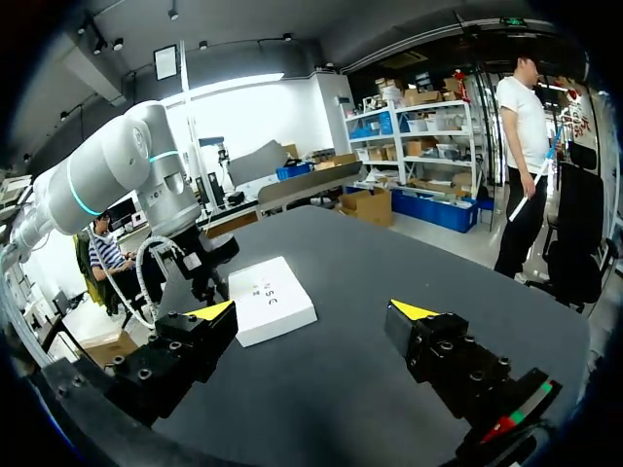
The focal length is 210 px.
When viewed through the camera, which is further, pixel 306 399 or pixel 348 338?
pixel 348 338

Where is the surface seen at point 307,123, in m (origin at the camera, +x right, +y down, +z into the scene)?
(-0.130, -2.117, 3.515)

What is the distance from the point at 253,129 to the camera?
3132 mm

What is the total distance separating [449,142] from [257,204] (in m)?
2.601

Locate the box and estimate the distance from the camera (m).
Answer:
(272,303), 0.343 m

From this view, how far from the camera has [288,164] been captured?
2.492 meters

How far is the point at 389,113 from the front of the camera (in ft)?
8.080

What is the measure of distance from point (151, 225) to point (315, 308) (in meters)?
0.322

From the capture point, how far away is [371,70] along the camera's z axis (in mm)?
3063

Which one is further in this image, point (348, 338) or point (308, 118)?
point (308, 118)

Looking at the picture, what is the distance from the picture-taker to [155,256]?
4.008 ft

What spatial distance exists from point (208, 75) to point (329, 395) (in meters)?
3.886

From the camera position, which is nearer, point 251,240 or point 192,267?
point 192,267

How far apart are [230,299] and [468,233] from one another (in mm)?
2269

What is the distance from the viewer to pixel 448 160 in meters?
1.974

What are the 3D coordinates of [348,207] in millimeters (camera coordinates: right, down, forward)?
(407, -305, 2350)

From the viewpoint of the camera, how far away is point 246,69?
252.7cm

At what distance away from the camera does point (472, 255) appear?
140.9 centimetres
